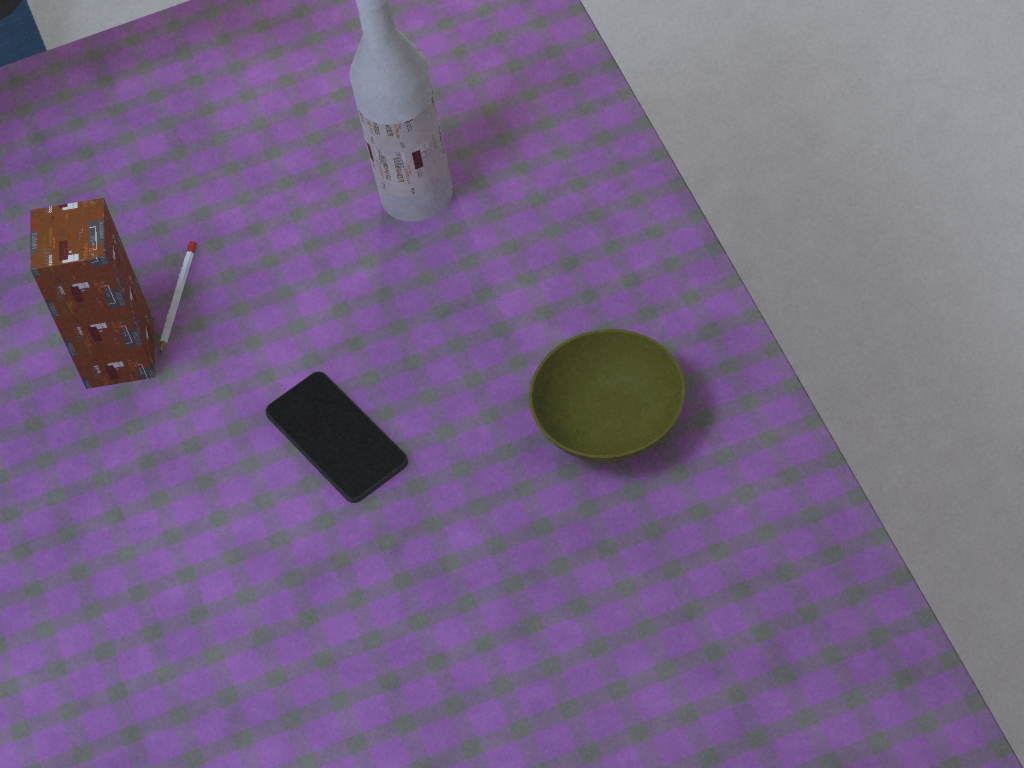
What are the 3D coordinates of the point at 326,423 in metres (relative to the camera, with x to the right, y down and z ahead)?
(-0.179, 0.038, 2.183)

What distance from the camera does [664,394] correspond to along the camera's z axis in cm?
214.8

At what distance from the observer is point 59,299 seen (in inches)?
83.92

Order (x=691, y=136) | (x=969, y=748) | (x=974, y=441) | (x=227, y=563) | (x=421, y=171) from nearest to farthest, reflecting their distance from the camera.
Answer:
(x=969, y=748), (x=227, y=563), (x=421, y=171), (x=974, y=441), (x=691, y=136)

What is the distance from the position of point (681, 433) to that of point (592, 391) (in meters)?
0.098

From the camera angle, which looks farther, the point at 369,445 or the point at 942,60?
the point at 942,60

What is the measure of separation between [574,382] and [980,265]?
4.271 ft

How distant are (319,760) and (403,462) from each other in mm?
309

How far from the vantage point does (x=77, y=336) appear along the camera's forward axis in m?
2.180

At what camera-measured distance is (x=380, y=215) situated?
7.663ft

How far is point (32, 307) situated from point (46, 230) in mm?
219

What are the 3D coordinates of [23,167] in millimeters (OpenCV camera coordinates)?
(-524, -232, 2431)

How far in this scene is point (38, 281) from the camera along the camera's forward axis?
6.912ft

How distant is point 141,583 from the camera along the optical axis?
2113mm

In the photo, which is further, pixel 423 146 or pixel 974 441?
pixel 974 441

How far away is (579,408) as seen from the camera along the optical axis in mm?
2165

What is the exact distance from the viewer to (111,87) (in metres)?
2.484
